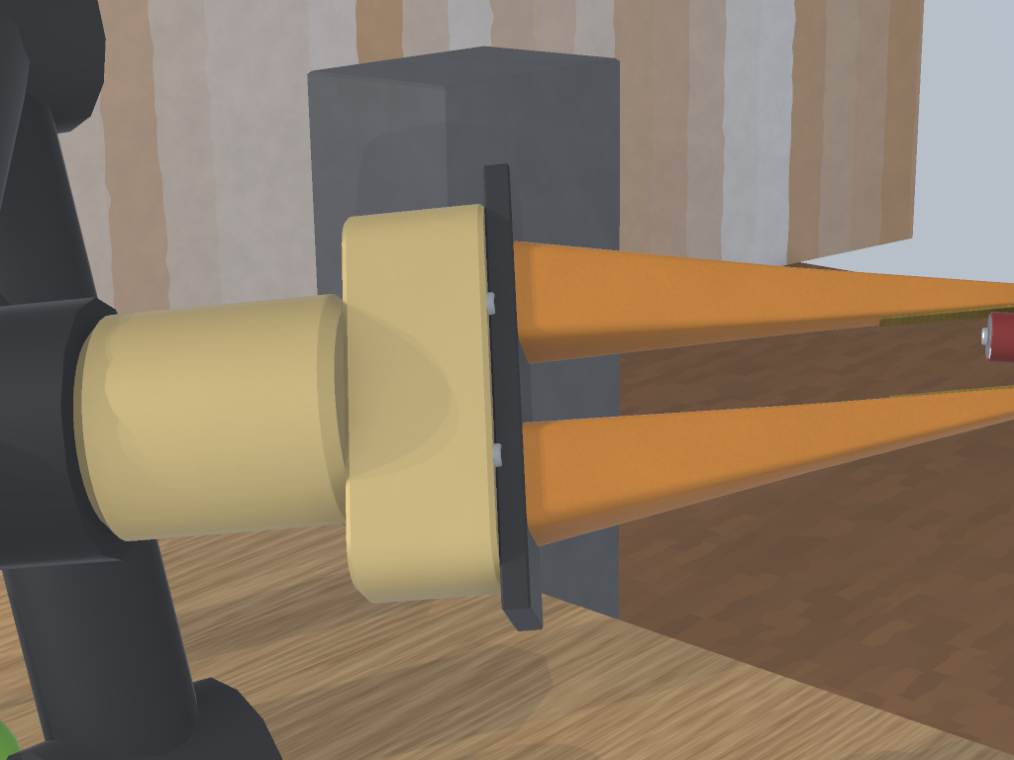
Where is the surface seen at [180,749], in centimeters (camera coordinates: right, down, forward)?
(-12.1, 13.7, 68.9)

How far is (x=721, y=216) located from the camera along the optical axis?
5.382m

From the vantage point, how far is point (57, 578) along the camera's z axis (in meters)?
0.674

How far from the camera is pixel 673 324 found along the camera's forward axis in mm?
394

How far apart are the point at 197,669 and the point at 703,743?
30.1cm

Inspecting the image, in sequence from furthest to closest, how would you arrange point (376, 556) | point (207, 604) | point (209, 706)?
point (207, 604) > point (209, 706) > point (376, 556)

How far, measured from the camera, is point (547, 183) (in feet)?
7.323

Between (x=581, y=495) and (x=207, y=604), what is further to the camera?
(x=207, y=604)

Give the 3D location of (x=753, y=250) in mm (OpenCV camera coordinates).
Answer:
(729, -383, 5493)

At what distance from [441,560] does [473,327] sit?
0.165 ft

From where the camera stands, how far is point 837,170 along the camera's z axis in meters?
5.636

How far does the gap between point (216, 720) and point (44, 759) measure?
2.65 inches

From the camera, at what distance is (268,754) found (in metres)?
0.708

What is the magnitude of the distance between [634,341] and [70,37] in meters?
0.354

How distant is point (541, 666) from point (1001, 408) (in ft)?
2.351

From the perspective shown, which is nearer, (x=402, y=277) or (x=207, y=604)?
(x=402, y=277)

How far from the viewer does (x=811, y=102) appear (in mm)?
5503

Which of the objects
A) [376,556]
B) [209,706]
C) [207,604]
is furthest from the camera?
[207,604]

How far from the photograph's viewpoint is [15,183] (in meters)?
0.666

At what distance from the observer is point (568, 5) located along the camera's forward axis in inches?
191.83

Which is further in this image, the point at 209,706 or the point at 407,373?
the point at 209,706

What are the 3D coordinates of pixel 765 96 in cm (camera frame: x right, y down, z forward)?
(75.2, -82.4, 538.3)

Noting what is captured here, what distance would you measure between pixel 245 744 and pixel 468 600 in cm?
47.0
